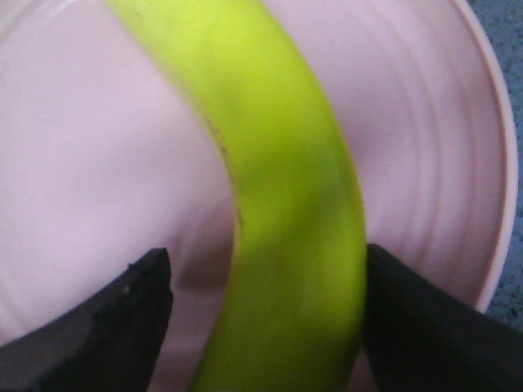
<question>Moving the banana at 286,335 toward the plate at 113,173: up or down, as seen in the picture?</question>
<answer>up</answer>
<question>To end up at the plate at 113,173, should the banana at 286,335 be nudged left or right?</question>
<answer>left</answer>
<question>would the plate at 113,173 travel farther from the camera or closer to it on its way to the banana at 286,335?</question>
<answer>closer</answer>
